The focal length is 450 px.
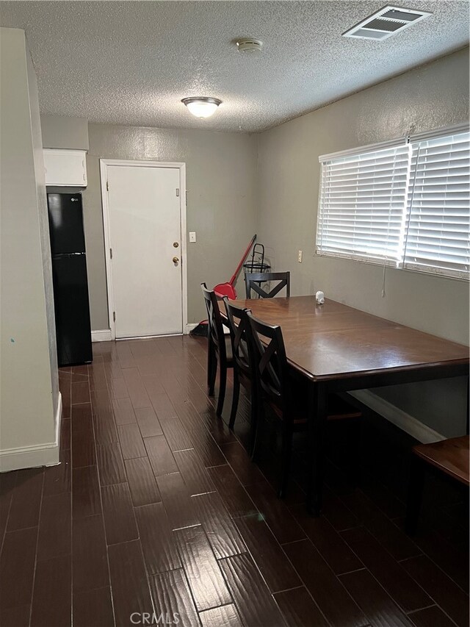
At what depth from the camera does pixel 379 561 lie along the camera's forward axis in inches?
76.5

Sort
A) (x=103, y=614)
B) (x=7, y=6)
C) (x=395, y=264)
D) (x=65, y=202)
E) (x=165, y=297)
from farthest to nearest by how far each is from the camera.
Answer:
(x=165, y=297)
(x=65, y=202)
(x=395, y=264)
(x=7, y=6)
(x=103, y=614)

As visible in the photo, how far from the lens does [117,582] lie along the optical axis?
6.06 ft

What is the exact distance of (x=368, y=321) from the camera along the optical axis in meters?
3.20

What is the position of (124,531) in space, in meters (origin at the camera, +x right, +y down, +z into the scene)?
(-0.52, 1.03, 2.15)

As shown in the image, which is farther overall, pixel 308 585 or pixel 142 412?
pixel 142 412

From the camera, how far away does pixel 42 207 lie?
2.89 metres

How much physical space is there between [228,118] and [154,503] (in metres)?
3.64

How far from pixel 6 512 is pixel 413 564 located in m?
1.93

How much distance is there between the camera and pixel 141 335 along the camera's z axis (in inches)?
214

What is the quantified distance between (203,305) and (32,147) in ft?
11.1

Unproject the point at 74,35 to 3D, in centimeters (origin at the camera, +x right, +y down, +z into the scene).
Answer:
(-84, -145, 237)

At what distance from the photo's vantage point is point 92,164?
488 centimetres

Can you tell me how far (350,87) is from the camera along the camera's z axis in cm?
337

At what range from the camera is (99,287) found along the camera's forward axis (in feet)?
16.9

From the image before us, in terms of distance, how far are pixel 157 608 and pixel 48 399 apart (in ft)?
4.53

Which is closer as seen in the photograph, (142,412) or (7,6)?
(7,6)

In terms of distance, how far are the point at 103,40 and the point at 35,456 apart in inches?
93.1

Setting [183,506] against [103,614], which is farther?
[183,506]

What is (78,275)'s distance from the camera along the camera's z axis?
4332mm

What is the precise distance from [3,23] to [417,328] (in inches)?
113

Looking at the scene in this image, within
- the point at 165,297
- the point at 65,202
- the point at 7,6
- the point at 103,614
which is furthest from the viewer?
the point at 165,297

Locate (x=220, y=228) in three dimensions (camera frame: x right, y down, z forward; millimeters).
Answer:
(-174, -1025, 5520)
